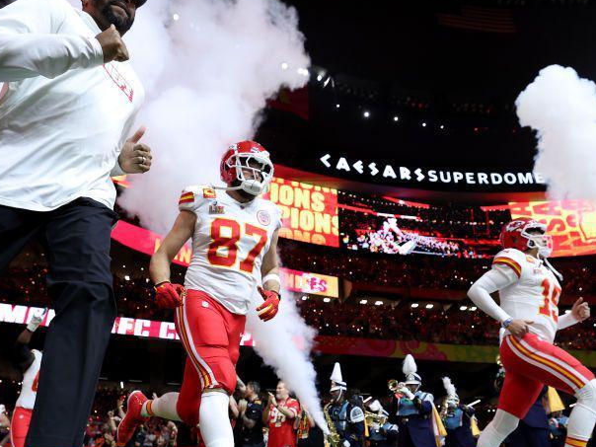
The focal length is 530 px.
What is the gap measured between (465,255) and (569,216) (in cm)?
694

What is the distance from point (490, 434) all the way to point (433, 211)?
28.7 meters

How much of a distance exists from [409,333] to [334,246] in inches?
247

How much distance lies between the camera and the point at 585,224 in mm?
31363

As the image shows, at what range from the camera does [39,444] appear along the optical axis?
1438 mm

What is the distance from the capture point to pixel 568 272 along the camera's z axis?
112ft

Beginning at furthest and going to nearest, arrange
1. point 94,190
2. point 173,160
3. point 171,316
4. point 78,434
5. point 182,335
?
point 171,316 → point 173,160 → point 182,335 → point 94,190 → point 78,434

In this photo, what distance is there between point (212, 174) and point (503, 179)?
2122 cm

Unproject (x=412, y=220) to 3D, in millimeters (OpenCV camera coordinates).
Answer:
(6754, -153, 31532)

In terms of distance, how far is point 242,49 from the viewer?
22.1 metres

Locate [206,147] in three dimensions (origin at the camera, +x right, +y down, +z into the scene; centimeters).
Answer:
(-319, -263, 1834)

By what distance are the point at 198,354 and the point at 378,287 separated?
99.6 ft

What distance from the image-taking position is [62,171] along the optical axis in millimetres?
1921

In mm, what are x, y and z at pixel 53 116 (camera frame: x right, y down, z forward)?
(-929, -404, 1980)

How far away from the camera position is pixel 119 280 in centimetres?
2549

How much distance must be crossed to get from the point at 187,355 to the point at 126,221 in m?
21.0

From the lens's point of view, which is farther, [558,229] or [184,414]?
[558,229]

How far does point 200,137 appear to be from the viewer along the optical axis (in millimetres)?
18291

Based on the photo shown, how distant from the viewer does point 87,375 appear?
62.9 inches

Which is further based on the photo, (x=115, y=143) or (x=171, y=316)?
(x=171, y=316)

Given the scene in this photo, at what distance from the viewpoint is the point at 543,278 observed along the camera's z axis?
469 centimetres

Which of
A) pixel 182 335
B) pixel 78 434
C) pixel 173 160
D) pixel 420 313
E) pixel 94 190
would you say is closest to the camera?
pixel 78 434
